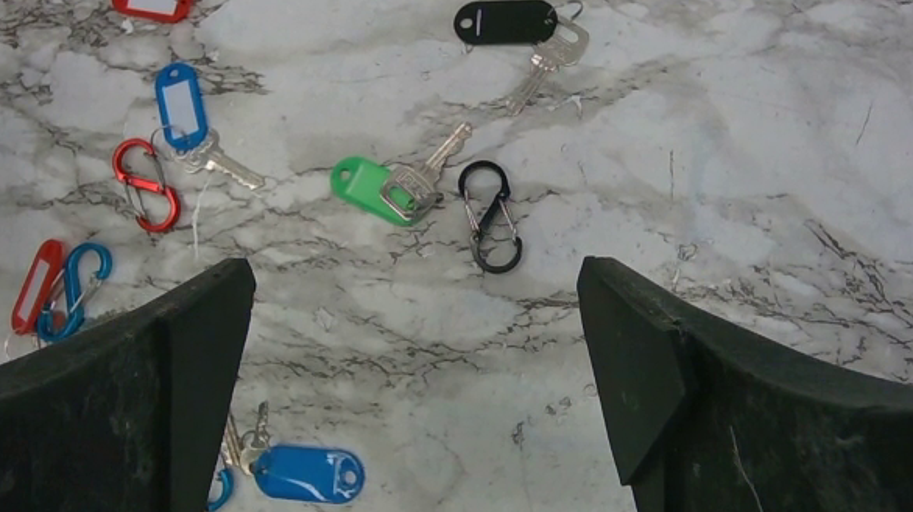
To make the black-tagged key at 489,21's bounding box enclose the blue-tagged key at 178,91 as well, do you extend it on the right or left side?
Left.
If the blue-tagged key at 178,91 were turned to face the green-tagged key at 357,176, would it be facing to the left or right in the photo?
Right.
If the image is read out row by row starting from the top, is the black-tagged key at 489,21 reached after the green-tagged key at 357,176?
No.
